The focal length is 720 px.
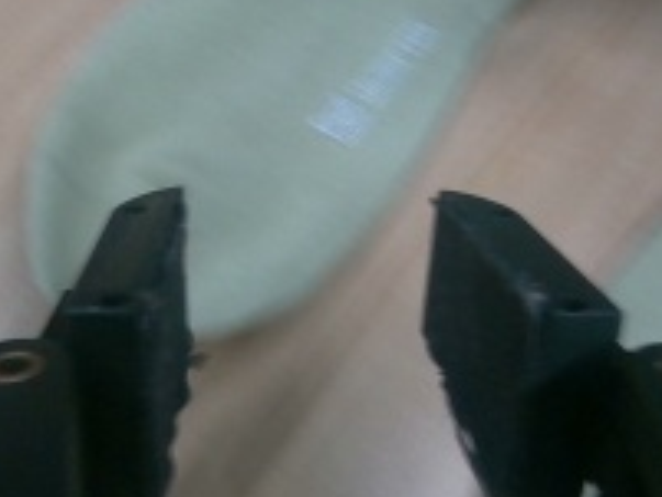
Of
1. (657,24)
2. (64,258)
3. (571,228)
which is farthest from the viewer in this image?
(657,24)

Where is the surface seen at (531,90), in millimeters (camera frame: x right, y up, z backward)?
(50, 40, -186)

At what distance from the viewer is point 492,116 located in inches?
7.10

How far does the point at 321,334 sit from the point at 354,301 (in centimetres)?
1.0

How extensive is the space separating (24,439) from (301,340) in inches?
3.66

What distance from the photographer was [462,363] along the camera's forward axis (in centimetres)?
9.2

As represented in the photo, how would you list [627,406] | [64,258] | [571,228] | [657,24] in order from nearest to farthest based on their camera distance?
[627,406] < [64,258] < [571,228] < [657,24]

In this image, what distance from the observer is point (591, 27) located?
197 millimetres

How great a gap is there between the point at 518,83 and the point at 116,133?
101 millimetres

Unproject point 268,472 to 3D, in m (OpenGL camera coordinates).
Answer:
(-0.012, -0.043, -0.137)

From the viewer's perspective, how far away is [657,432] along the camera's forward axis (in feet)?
0.222

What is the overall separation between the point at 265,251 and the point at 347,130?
3.8cm

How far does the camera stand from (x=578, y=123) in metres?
0.184

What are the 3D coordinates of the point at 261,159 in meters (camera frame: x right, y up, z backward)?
(-0.016, 0.021, -0.164)

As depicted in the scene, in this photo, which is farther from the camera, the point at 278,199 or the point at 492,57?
the point at 492,57

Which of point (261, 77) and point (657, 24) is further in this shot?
point (657, 24)

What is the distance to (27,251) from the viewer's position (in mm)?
146

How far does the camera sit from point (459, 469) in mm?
145

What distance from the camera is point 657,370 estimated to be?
0.075 meters

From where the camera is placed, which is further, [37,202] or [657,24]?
[657,24]

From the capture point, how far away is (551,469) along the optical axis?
8.0 cm

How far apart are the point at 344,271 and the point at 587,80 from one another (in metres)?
0.085

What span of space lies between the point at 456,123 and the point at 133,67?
0.262ft
